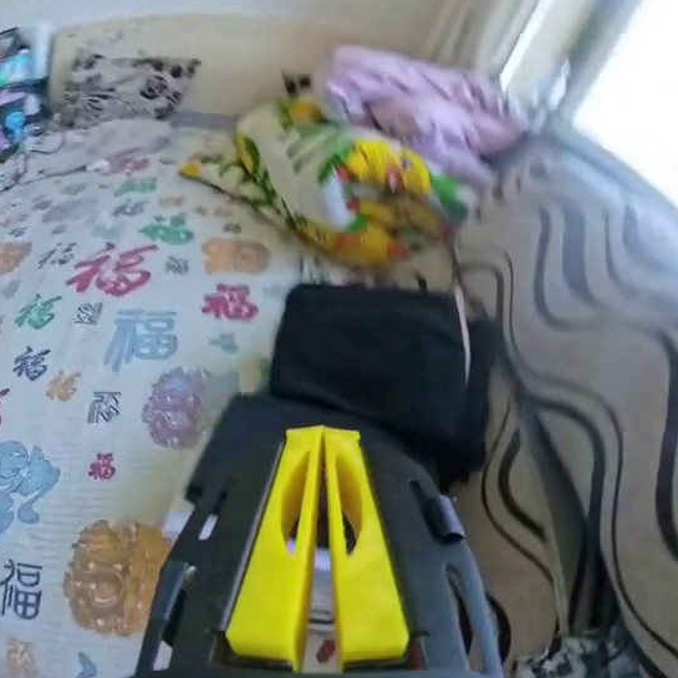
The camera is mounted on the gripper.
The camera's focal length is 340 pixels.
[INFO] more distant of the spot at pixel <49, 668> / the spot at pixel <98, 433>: spot at pixel <98, 433>
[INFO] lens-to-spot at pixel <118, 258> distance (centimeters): 76.1
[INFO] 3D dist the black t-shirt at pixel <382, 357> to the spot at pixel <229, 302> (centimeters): 44.0
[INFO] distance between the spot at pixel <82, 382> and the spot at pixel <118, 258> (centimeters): 37.8
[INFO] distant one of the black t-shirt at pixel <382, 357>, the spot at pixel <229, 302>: spot at pixel <229, 302>
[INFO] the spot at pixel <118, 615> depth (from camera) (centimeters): 29.3
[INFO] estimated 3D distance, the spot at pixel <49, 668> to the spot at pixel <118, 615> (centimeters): 13.7
